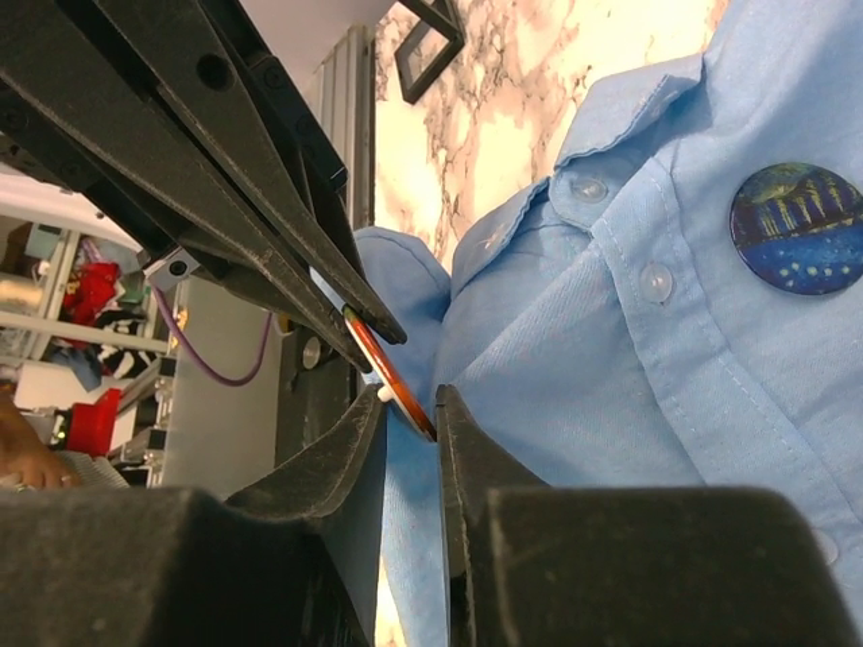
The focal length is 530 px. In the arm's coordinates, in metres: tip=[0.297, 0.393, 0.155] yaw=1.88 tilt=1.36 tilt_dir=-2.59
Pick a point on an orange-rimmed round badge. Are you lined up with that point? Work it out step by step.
Orange-rimmed round badge: at (394, 390)
Where the gripper would land if lowered straight down: (578, 430)
Error right in the image ≈ 0.010 m (as if seen from straight overhead; perspective puts the point's pixel left of the landing spot)
Error up in the image ≈ -0.002 m
Image right, in the arm's axes = (cos(yaw), sin(yaw)) = (cos(1.88), sin(1.88)) = (-0.304, 0.953)
Image up, in the arm's axes = (-sin(yaw), cos(yaw)) = (-0.953, -0.304)
Move = error right × image right + error up × image up = 0.010 × (-0.304, 0.953) + (-0.002) × (-0.953, -0.304) = (-0.001, 0.010) m
Target = tip + move = (0.297, 0.393) + (-0.001, 0.010) = (0.296, 0.403) m
Distance to move = √((-0.001)² + 0.010²) = 0.010 m
Lined up (within 0.02 m)? 0.010 < 0.02, so yes
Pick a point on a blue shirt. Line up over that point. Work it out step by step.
Blue shirt: at (607, 336)
Where the gripper would land if lowered straight down: (578, 430)
Error right in the image ≈ 0.017 m
Error up in the image ≈ 0.033 m
Image right, in the arm's axes = (cos(yaw), sin(yaw)) = (cos(1.88), sin(1.88)) = (-0.304, 0.953)
Image up, in the arm's axes = (-sin(yaw), cos(yaw)) = (-0.953, -0.304)
Move = error right × image right + error up × image up = 0.017 × (-0.304, 0.953) + 0.033 × (-0.953, -0.304) = (-0.037, 0.006) m
Target = tip + move = (0.297, 0.393) + (-0.037, 0.006) = (0.260, 0.399) m
Distance to move = √((-0.037)² + 0.006²) = 0.037 m
Already lined up (within 0.02 m)? 0.037 ≥ 0.02, so no
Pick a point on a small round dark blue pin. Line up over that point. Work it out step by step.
Small round dark blue pin: at (796, 212)
Where the gripper would land if lowered straight down: (578, 430)
Error right in the image ≈ 0.081 m
Error up in the image ≈ 0.072 m
Image right, in the arm's axes = (cos(yaw), sin(yaw)) = (cos(1.88), sin(1.88)) = (-0.304, 0.953)
Image up, in the arm's axes = (-sin(yaw), cos(yaw)) = (-0.953, -0.304)
Move = error right × image right + error up × image up = 0.081 × (-0.304, 0.953) + 0.072 × (-0.953, -0.304) = (-0.093, 0.055) m
Target = tip + move = (0.297, 0.393) + (-0.093, 0.055) = (0.204, 0.448) m
Distance to move = √((-0.093)² + 0.055²) = 0.108 m
Already lined up (within 0.02 m)? 0.108 ≥ 0.02, so no
